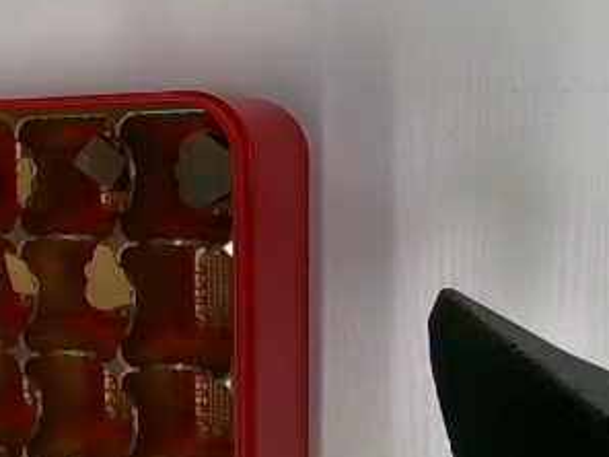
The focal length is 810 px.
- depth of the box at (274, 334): 265 mm.
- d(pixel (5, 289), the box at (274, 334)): 124 mm.
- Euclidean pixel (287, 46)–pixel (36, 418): 167 mm.
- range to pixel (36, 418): 295 mm.
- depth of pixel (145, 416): 284 mm.
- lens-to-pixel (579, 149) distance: 264 mm.
